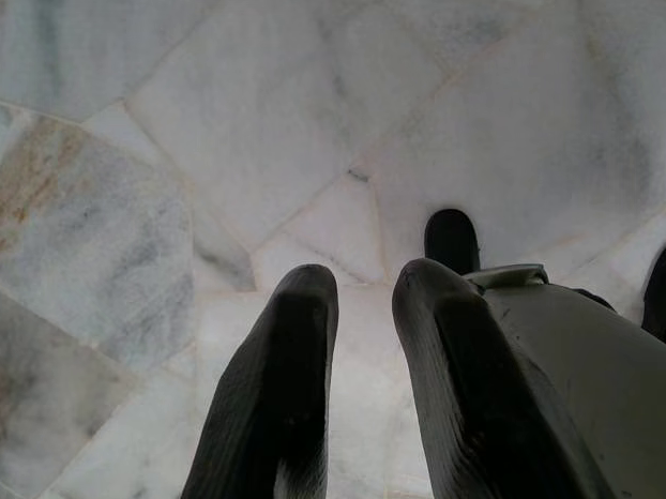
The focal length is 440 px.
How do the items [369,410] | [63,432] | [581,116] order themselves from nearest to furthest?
[581,116] < [369,410] < [63,432]

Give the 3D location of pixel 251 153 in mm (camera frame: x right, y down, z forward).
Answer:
(-126, -148, 671)

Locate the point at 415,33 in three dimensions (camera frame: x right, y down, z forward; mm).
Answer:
(118, -307, 617)

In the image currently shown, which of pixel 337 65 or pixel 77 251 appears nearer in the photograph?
pixel 337 65

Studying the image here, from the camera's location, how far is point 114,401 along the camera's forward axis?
30.38 inches

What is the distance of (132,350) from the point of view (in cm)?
75.2

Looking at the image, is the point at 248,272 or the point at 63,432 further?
the point at 63,432

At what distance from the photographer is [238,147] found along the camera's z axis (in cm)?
67.4

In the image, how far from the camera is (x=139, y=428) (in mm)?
767

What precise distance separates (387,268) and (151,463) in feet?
1.794

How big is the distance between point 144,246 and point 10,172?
28.2 cm

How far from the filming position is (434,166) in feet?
2.061

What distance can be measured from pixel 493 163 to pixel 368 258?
22.4 cm

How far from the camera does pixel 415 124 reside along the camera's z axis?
0.627 metres

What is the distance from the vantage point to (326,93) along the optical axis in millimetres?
644

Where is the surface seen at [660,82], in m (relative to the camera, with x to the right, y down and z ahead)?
(0.438, -0.223, 0.579)

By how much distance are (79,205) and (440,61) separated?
625 millimetres

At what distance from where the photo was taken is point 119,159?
713mm

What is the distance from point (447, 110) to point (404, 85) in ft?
0.235

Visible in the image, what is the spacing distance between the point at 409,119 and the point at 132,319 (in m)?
0.560

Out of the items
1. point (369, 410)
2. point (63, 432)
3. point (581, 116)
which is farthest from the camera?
point (63, 432)

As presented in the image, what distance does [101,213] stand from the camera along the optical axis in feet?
2.405

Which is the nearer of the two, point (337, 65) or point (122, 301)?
point (337, 65)
